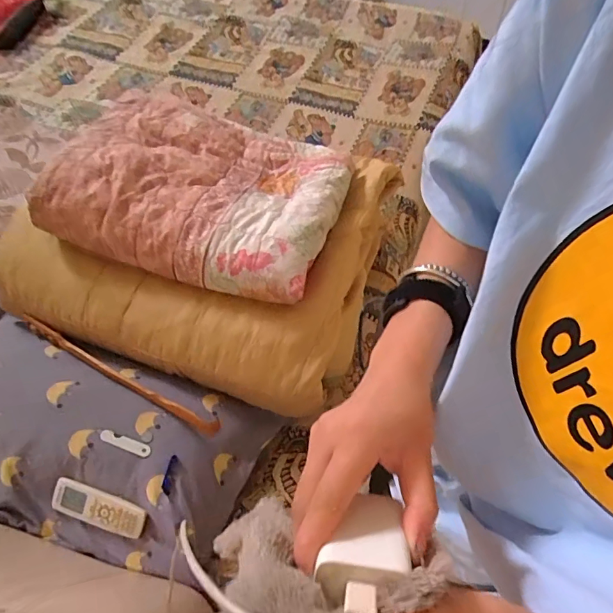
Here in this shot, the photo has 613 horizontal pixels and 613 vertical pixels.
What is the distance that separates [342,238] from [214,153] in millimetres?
321

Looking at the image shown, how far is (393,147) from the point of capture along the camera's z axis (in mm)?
1407

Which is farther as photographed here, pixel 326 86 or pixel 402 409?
pixel 326 86

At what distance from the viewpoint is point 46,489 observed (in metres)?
0.721

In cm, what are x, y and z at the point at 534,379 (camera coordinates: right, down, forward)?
(13.5, 4.4, 25.9)

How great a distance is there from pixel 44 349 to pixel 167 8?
165.6 centimetres

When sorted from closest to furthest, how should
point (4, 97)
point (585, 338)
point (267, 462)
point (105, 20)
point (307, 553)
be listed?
1. point (307, 553)
2. point (585, 338)
3. point (267, 462)
4. point (4, 97)
5. point (105, 20)

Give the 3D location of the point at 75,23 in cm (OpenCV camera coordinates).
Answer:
(-88.8, -107.8, 185.5)

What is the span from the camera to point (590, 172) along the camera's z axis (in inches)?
8.45

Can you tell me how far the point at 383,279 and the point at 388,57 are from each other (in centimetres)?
104.7

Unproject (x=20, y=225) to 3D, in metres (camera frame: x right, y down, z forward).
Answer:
(-0.533, -0.146, 0.866)

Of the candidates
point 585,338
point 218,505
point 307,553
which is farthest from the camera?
point 218,505

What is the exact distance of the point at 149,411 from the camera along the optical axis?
0.787 metres

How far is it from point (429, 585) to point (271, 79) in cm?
175.5

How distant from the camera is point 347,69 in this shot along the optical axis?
5.534ft

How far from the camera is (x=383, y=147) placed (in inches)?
55.74

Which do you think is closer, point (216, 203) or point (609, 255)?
point (609, 255)

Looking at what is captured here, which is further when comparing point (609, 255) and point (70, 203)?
point (70, 203)

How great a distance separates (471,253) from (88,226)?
2.255ft

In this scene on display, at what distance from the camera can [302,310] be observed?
2.666 ft

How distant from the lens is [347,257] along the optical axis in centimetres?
86.3

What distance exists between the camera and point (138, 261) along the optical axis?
823mm

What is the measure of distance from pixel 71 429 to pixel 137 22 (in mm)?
1758
